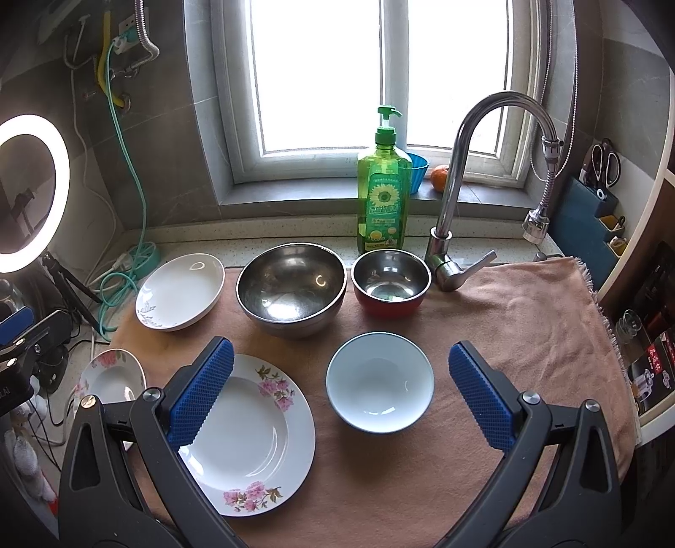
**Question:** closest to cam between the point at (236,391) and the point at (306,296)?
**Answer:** The point at (236,391).

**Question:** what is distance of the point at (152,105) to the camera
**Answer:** Approx. 0.346 metres.

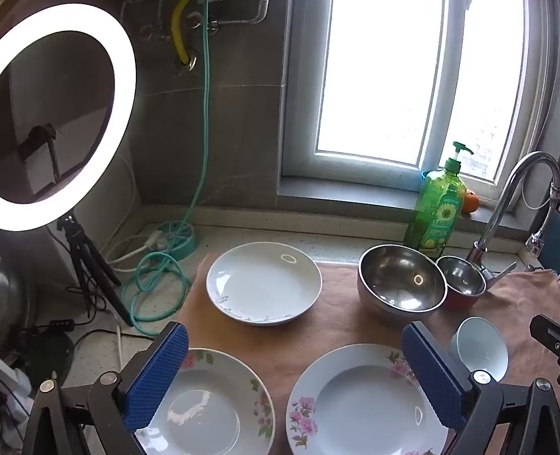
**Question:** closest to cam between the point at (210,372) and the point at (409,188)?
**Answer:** The point at (210,372).

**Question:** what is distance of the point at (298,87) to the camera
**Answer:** Approx. 0.523 metres.

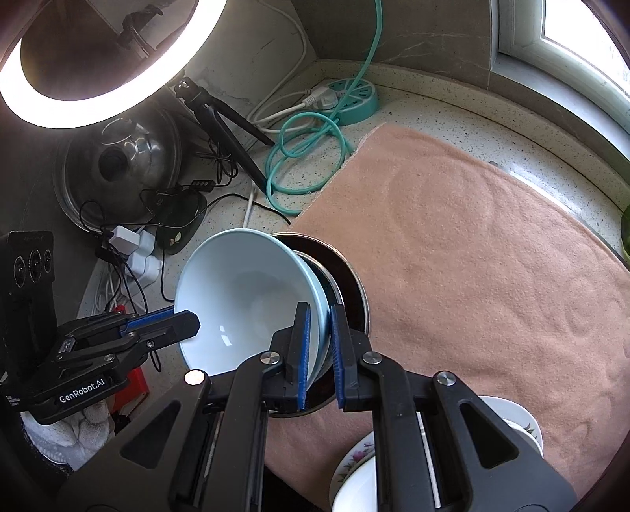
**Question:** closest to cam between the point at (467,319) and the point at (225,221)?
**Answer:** The point at (467,319).

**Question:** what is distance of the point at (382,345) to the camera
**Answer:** Approx. 0.198 metres.

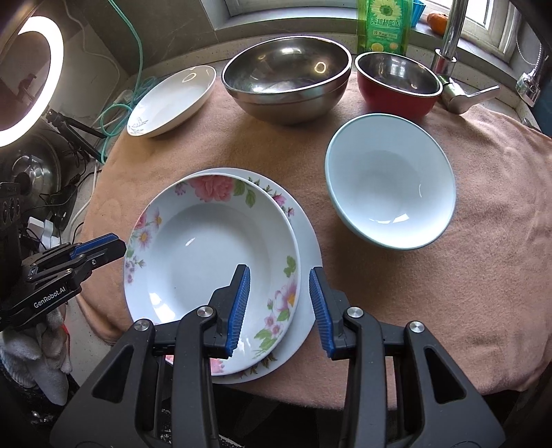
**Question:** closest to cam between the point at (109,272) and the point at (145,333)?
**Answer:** The point at (145,333).

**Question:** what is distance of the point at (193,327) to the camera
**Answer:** Approx. 0.067 metres.

